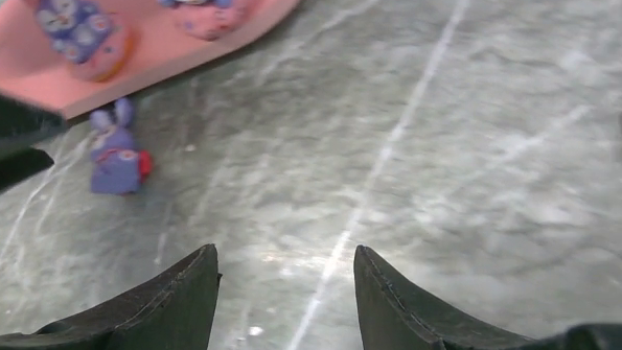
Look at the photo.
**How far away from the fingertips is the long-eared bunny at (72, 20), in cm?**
27.2 cm.

